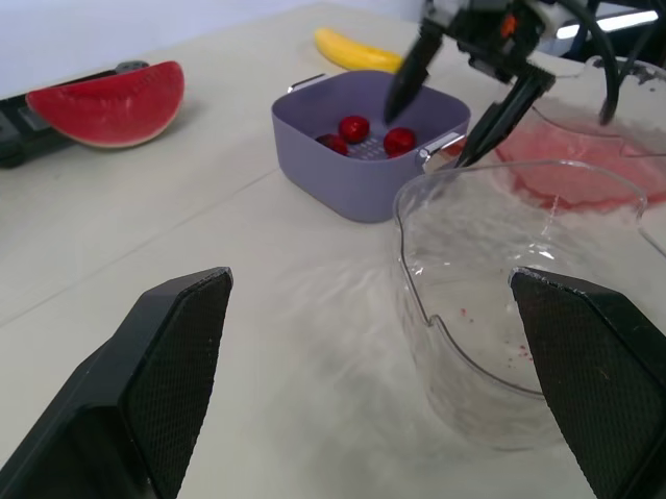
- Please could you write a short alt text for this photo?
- A robot's wrist view of a pale table with clear containers, a purple basket, fruit-like items and another dark robotic gripper.
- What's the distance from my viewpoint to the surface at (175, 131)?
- 45.0 cm
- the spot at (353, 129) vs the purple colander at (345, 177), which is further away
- The spot at (353, 129)
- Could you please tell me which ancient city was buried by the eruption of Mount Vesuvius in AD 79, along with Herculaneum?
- The Roman city of Pompeii was buried by that eruption.
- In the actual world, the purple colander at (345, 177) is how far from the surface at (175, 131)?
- 24.1 cm
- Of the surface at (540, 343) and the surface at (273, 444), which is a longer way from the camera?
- The surface at (273, 444)
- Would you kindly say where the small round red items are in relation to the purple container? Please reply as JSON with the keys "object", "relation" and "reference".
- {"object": "small round red items", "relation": "in", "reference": "purple container"}
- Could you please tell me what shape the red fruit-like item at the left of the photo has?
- It is shaped like a wedge or half-moon, with a curved lower edge.
